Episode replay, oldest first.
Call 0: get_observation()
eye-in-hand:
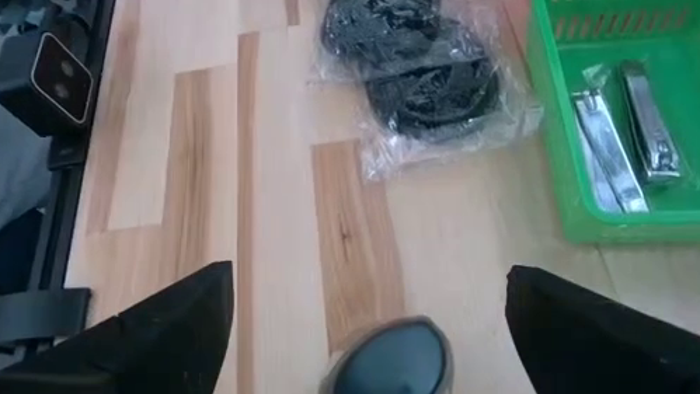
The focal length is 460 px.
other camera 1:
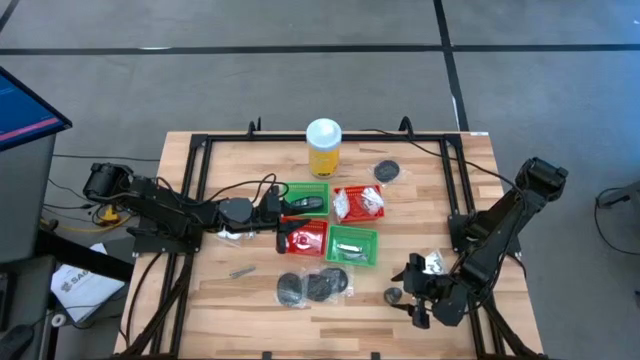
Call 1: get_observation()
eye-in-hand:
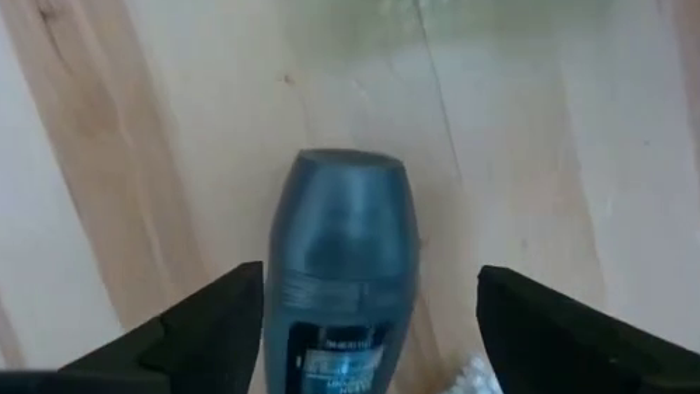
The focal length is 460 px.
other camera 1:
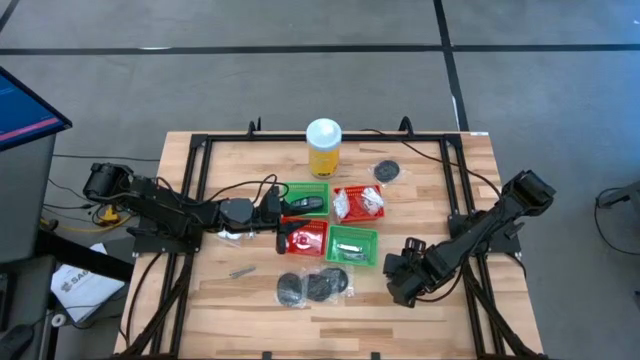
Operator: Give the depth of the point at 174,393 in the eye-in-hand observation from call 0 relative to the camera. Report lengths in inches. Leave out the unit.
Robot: 2.9
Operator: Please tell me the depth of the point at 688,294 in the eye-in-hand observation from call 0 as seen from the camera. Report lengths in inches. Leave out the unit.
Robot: 8.2
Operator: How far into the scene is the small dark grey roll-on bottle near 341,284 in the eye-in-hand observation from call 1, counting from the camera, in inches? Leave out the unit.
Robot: 4.9
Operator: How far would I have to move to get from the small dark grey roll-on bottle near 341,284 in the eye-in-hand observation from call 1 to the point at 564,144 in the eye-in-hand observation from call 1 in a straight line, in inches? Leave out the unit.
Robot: 4.0
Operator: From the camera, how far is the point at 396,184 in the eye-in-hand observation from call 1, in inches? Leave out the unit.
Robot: 5.2
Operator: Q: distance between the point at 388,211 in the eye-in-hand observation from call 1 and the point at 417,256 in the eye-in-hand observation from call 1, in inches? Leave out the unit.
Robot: 0.9
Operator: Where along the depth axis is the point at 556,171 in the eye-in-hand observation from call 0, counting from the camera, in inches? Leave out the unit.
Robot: 8.9
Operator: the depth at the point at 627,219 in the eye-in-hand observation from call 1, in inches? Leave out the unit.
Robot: 6.9
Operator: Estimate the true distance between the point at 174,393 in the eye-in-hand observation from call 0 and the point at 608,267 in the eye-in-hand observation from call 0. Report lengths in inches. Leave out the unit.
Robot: 8.2
